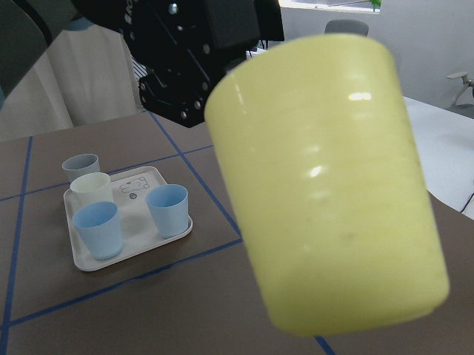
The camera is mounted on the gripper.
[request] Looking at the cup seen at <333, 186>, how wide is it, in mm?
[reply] 79 mm
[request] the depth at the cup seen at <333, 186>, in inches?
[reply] 4.9 in
